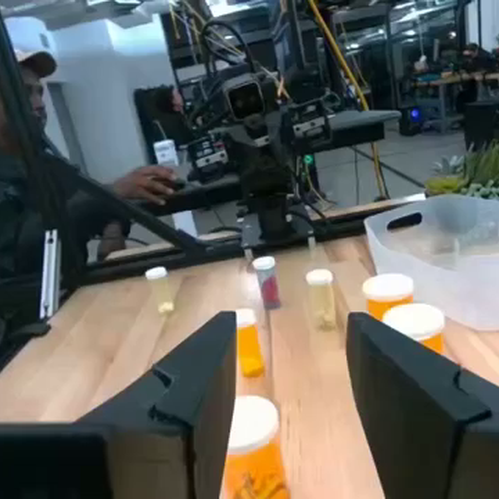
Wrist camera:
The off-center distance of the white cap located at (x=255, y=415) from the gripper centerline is 1.0 centimetres to the left.
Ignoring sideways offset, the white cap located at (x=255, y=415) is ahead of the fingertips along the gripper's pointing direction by 12.5 centimetres.
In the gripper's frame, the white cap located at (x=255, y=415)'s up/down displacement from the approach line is 13.4 centimetres down.
